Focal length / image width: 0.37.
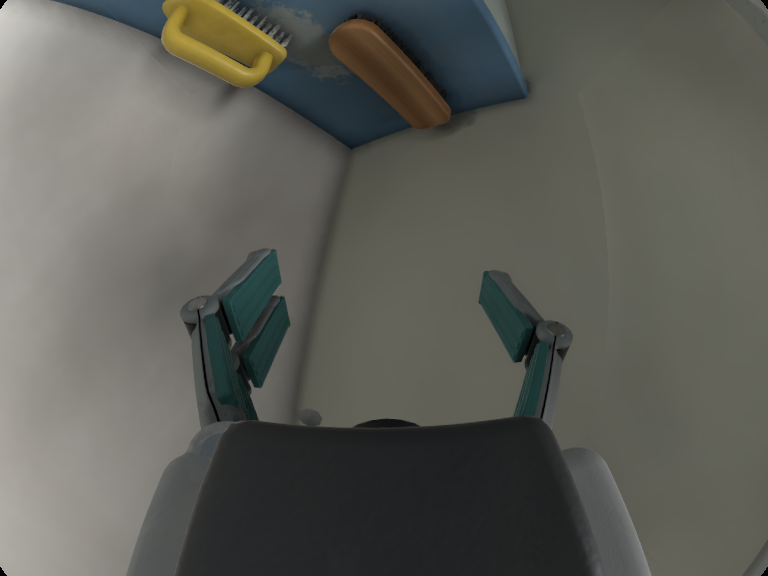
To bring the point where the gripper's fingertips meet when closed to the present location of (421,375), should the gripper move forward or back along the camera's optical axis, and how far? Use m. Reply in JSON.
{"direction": "forward", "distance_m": 0.147}

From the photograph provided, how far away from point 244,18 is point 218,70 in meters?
0.067

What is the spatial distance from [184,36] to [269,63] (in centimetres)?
10.0

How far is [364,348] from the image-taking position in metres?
0.337

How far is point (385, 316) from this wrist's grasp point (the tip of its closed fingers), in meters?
0.197

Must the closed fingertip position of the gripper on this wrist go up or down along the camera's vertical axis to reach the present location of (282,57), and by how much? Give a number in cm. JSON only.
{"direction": "up", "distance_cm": 25.1}

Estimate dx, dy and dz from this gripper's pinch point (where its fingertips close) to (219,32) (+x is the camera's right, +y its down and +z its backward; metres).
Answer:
(-0.170, -0.268, -0.043)

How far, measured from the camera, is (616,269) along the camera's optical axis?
181 mm

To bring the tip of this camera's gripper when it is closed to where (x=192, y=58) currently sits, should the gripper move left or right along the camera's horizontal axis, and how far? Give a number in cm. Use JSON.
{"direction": "left", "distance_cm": 18.2}

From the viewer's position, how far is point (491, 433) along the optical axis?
0.021 metres

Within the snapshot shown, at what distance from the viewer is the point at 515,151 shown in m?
0.262

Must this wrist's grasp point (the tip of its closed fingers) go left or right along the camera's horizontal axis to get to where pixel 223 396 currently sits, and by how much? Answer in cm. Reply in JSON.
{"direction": "left", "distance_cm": 3.5}

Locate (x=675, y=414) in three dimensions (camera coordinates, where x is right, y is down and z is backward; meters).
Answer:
(0.224, 0.097, -0.121)

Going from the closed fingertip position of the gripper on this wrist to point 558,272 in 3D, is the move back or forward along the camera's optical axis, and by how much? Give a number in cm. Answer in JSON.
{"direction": "forward", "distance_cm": 8.2}

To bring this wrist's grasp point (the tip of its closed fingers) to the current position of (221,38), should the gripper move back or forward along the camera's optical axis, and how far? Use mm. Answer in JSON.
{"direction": "forward", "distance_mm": 52}

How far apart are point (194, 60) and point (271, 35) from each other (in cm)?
8.5

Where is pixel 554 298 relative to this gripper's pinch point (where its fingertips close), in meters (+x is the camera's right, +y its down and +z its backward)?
(0.146, 0.005, -0.081)

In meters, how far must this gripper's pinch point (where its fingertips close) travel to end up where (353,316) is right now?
0.233

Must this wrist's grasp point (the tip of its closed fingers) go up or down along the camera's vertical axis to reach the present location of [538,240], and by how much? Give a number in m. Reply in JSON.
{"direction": "up", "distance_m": 0.047}

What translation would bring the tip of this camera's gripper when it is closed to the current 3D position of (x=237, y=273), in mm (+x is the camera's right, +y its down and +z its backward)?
(-58, -10, 28)
